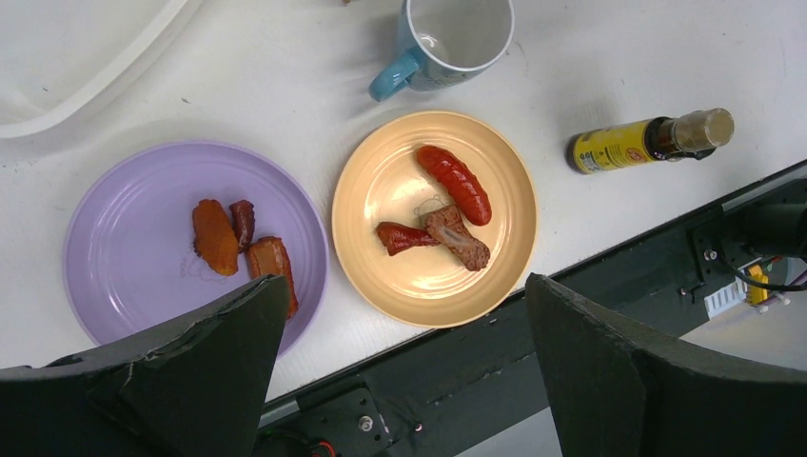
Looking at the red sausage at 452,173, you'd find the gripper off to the left in this shot.
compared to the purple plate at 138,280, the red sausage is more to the right in this shot.
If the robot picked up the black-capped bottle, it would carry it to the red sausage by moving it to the left in the frame.
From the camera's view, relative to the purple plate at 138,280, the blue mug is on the right.
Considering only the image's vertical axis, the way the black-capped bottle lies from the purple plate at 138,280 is up.
